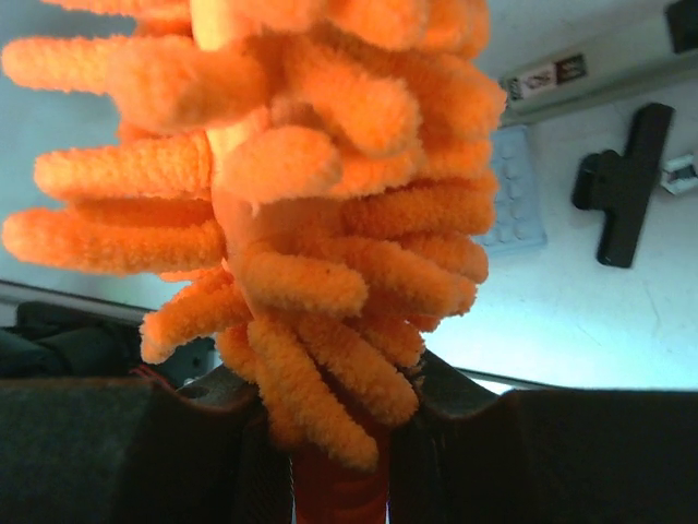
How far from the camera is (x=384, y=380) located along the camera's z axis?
7.2cm

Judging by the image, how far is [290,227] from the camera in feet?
0.236

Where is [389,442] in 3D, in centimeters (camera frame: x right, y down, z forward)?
(0.8, 3.4, 8.2)

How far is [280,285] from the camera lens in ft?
0.230

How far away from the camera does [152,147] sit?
66 millimetres

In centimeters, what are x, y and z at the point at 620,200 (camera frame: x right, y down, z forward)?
(16.7, -4.1, 26.4)

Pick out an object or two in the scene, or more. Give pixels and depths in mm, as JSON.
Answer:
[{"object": "orange brush", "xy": [316, 186], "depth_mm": 64}]

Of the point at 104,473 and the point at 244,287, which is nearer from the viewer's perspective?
the point at 104,473

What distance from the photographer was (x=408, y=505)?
0.241ft

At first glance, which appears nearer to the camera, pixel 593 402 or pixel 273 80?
pixel 593 402

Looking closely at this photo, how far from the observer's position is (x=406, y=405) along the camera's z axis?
2.81 inches

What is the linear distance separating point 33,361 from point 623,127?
1.303 ft

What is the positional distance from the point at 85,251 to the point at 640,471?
0.068 m

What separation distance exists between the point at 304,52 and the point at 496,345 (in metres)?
0.277

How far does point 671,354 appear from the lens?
0.275 metres

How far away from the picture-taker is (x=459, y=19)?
0.068 metres

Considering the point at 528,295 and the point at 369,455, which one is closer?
the point at 369,455

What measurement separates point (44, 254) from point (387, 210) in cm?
5.2
